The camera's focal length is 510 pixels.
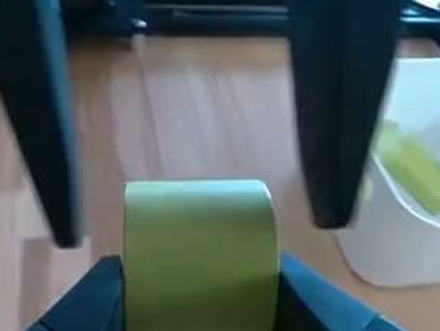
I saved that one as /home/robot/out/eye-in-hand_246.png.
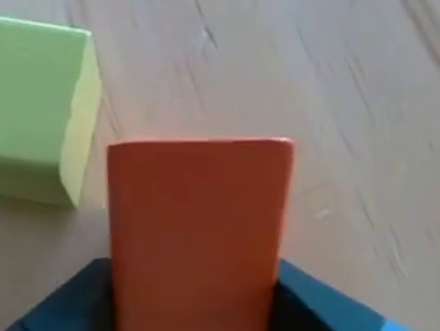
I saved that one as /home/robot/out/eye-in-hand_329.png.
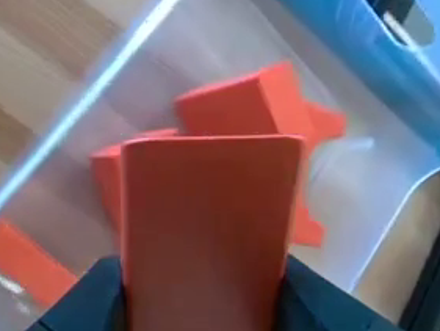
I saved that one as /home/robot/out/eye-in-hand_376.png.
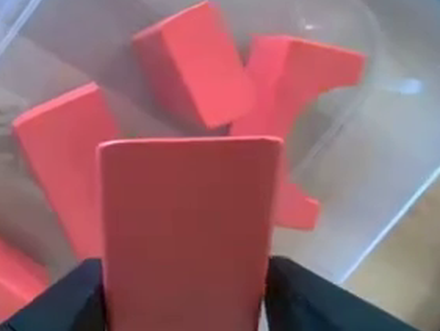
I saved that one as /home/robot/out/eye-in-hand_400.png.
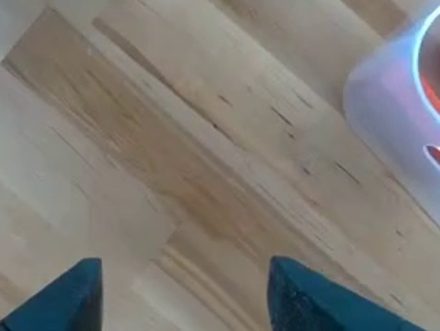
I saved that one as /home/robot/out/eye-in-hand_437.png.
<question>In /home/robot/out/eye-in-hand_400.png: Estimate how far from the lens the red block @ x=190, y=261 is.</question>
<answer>9.1cm</answer>
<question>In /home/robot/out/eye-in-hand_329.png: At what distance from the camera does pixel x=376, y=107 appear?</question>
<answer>13.4cm</answer>
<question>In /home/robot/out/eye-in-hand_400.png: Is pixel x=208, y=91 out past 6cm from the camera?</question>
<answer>Yes</answer>
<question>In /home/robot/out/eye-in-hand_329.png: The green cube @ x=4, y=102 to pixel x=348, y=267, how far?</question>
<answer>8.2cm</answer>
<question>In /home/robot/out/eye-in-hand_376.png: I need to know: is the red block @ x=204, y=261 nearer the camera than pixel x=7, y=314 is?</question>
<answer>Yes</answer>
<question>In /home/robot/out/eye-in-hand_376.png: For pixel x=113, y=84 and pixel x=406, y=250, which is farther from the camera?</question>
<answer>Pixel x=406, y=250</answer>
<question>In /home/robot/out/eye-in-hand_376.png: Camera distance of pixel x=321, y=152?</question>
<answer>28.3cm</answer>
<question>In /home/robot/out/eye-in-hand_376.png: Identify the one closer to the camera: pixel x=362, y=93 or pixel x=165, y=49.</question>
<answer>Pixel x=165, y=49</answer>
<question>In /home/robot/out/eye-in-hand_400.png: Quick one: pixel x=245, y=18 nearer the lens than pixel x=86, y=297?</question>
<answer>No</answer>
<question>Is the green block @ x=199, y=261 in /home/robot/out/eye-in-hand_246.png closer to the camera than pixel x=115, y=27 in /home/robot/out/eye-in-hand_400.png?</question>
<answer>Yes</answer>
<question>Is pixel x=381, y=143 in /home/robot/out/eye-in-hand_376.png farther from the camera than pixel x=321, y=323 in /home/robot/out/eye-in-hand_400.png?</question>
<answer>Yes</answer>
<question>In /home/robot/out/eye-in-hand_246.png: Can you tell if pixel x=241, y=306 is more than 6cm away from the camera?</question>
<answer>Yes</answer>
